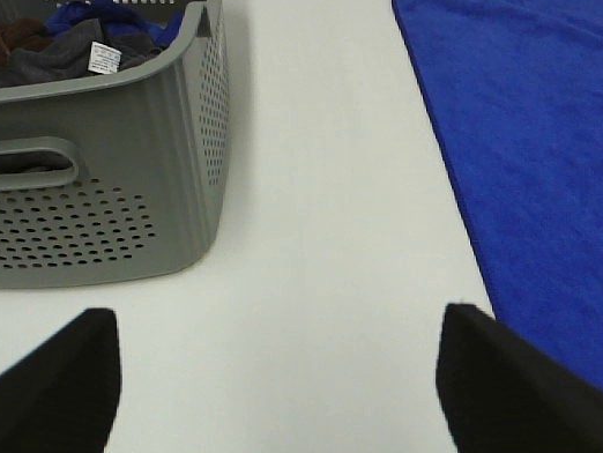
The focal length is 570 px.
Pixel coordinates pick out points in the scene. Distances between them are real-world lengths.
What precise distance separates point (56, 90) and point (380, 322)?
25.6 centimetres

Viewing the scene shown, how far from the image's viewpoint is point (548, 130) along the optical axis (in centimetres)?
52.6

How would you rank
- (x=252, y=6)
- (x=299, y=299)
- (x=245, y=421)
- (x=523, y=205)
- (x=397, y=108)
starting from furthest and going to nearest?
(x=252, y=6)
(x=397, y=108)
(x=523, y=205)
(x=299, y=299)
(x=245, y=421)

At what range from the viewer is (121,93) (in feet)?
0.925

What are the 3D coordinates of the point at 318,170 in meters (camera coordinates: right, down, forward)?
(0.015, -0.049, 0.494)

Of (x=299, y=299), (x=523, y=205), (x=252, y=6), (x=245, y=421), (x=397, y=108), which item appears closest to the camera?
(x=245, y=421)

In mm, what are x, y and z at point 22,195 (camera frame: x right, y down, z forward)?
(-163, -18, 329)

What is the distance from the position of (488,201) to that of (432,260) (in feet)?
0.261

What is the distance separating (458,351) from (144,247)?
312 mm

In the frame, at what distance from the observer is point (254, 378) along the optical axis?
378mm

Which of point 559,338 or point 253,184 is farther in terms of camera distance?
point 253,184

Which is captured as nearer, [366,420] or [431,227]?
[366,420]

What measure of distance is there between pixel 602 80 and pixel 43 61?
525mm

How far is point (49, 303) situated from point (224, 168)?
0.169 m

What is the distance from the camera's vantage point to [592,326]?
1.328 feet

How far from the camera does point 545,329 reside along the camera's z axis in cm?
40.3

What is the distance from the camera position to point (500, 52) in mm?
600

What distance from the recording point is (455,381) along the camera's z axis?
4.52 inches

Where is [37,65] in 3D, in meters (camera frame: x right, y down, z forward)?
(-0.227, -0.138, 0.478)

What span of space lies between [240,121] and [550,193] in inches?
10.87

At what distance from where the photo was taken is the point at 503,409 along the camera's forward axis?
0.096 m

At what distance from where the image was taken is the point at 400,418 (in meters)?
0.363

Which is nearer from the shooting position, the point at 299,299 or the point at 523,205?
the point at 299,299
